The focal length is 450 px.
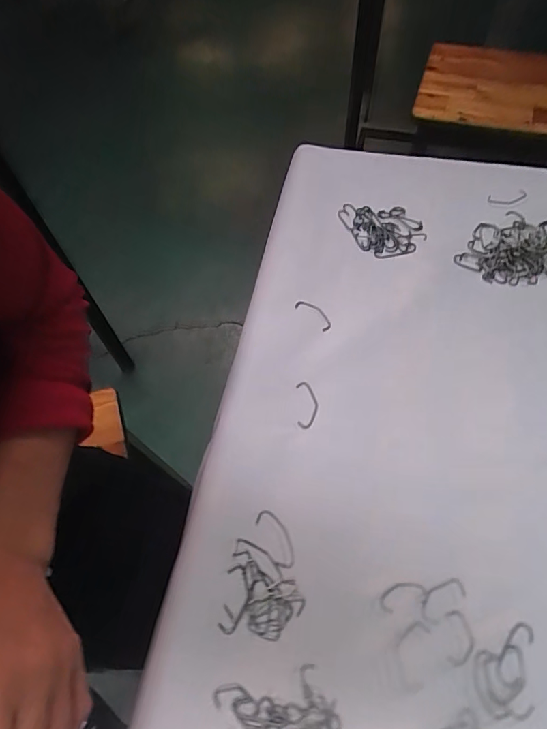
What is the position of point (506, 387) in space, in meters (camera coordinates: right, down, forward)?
(0.215, 0.021, 0.412)

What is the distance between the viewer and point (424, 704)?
0.296 metres

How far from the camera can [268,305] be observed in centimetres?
45.7

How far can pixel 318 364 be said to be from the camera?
42.6cm

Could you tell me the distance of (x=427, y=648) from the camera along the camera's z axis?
1.022 feet

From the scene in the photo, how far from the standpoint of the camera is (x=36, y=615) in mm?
245

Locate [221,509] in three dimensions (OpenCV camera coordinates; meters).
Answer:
(-0.042, 0.117, 0.358)

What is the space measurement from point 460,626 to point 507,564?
59mm

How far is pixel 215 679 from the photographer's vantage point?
0.305 metres

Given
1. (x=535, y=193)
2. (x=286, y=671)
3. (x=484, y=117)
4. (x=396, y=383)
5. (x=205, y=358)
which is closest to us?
(x=286, y=671)

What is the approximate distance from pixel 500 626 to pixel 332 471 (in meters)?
0.158

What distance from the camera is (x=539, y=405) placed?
1.316 feet

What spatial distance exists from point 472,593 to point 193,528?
0.214 metres

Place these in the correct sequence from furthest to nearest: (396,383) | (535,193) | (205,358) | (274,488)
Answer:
1. (205,358)
2. (535,193)
3. (396,383)
4. (274,488)

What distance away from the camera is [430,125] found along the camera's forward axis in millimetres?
894

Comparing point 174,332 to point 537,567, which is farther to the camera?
point 174,332

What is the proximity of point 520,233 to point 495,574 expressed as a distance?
36.0cm

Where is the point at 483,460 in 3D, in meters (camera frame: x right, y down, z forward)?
(0.178, 0.082, 0.377)

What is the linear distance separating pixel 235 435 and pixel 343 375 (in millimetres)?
119

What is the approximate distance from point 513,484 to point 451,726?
6.93 inches

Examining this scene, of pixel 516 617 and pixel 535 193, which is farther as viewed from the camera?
pixel 535 193

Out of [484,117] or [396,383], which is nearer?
[396,383]

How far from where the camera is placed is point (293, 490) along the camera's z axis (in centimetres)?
36.5
